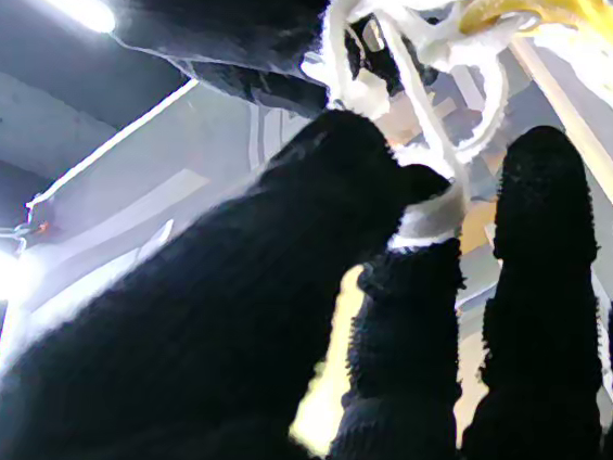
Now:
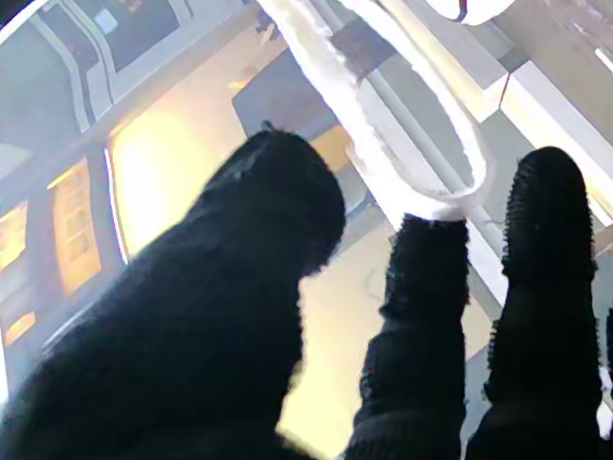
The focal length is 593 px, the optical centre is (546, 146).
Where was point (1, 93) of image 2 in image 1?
[192, 125]
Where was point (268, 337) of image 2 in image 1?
on the gripper
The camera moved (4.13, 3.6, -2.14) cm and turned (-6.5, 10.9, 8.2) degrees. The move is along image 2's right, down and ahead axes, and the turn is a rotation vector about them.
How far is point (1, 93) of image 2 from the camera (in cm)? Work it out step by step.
Same point in image 1: (192, 125)
Lens distortion: too large to triangulate
Depth ~ 86.5 cm
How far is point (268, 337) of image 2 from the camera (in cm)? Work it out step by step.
Same point in image 1: it moves with the camera, so can't triangulate
Depth ~ 6.9 cm
